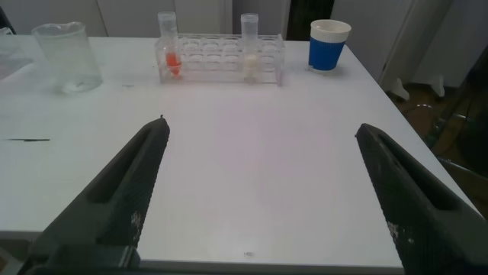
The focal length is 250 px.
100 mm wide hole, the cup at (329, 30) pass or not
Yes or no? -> yes
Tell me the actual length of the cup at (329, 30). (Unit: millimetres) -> close to 100 mm
